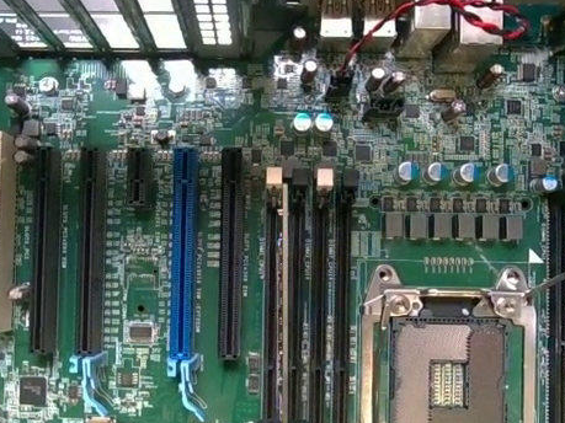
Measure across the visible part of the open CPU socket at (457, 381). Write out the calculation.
Physical size ~ 7.8 cm
Opposite edges: (358, 381), (537, 381)
Size in the image = 537 - 358 = 179 px
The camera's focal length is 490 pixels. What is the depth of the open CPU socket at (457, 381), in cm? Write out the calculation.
Distance from the camera = focal length * physical size / size in the image = 490 * 7.8 / 179 = 21.4 cm
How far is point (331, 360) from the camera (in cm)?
21.1
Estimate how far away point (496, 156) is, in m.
0.214
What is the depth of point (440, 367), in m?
0.210
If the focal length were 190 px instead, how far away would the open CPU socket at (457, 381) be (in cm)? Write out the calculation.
Distance from the camera = focal length * physical size / size in the image = 190 * 7.8 / 179 = 8.3 cm
